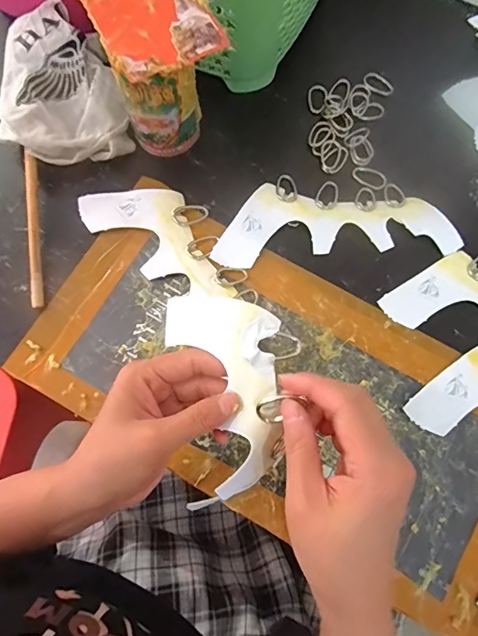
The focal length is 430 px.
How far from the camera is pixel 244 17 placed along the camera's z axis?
1.278ft

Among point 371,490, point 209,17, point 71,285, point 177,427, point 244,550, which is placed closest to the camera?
point 371,490

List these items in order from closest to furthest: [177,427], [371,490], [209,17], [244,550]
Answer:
[371,490], [177,427], [209,17], [244,550]

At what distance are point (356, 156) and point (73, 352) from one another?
12.92 inches

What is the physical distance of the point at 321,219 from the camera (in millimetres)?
412

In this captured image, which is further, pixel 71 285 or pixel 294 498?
pixel 71 285

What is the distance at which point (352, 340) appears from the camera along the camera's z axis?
378 millimetres

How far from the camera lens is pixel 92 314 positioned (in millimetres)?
387

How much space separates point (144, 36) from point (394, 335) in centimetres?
30.6

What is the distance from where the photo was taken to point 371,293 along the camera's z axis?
392 mm

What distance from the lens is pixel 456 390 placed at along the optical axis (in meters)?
0.360

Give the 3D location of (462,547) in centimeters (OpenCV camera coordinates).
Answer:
(17.2, 17.7, 32.4)

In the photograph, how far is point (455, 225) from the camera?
41.2 cm

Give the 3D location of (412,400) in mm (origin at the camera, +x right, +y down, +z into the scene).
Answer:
(145, 69, 357)

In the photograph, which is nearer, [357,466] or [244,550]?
[357,466]

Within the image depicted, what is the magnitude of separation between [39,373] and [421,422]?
323mm

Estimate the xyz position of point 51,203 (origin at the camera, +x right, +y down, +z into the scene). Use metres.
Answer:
(-0.184, -0.111, 0.433)

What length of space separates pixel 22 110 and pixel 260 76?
0.233 meters

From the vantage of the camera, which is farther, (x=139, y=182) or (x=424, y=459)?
(x=139, y=182)

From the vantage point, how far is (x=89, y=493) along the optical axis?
0.843 ft

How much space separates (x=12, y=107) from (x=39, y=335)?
0.220 meters

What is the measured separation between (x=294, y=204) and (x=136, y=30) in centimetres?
18.7

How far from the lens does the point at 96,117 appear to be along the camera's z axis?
0.421 meters
